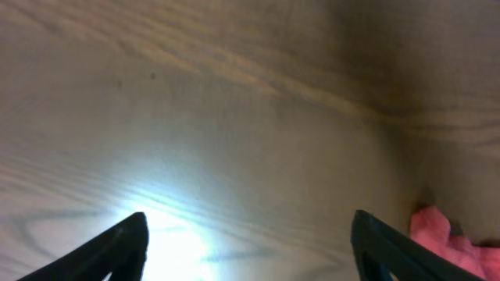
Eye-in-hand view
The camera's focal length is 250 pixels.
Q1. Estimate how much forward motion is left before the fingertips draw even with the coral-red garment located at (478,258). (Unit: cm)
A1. 15 cm.

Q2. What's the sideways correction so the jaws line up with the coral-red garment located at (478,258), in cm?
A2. 28 cm right.

